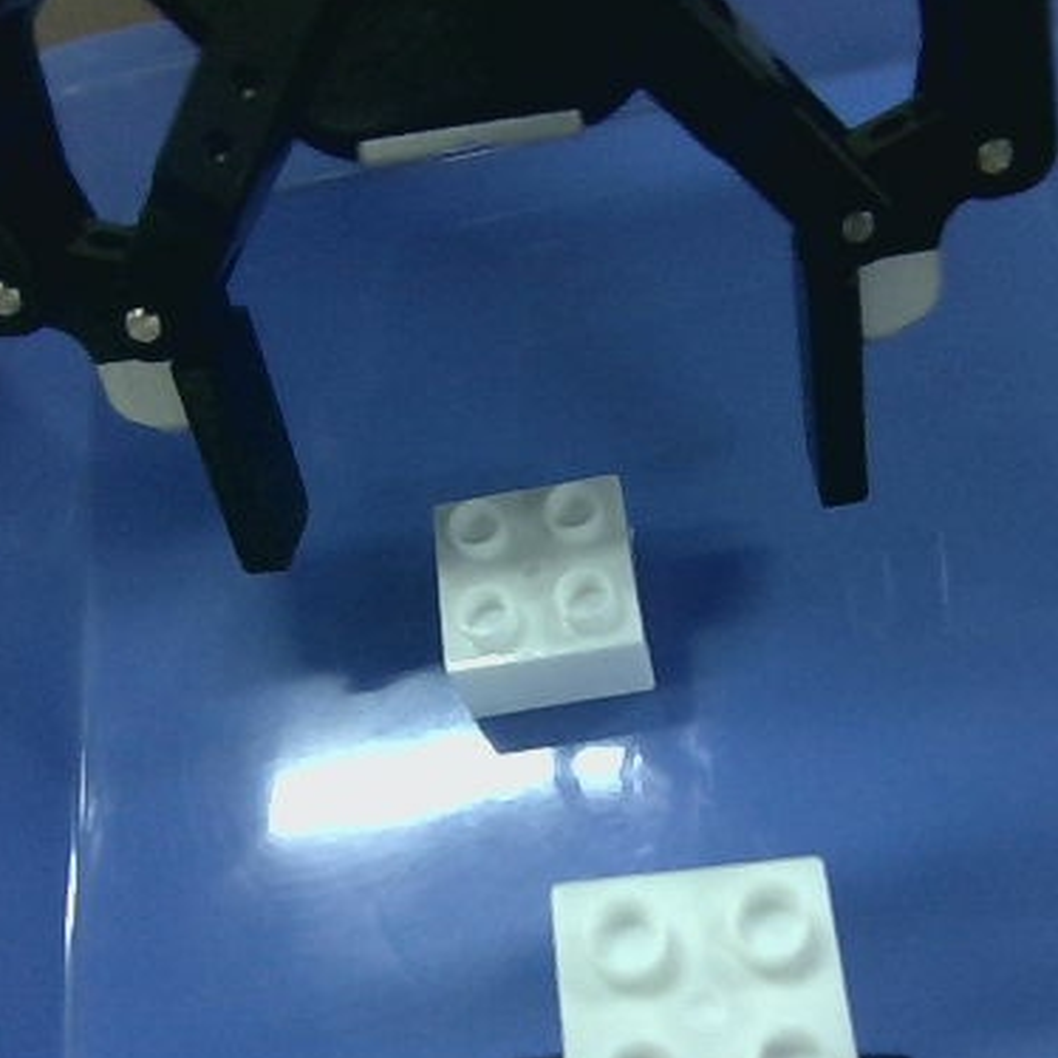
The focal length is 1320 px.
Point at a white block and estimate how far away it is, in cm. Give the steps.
Position in the image: (711, 1050)
Opposite edges: (563, 1032), (844, 999)
Apparent span = √((844 − 563)² + (1032 − 999)²) = 283 px
Physical span ≈ 2.9 cm
Distance = focal length × physical span ÷ apparent span = 1320 × 2.9 ÷ 283 = 13.5 cm
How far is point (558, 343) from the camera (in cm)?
24.8
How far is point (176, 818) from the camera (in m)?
0.217
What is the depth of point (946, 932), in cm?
19.6
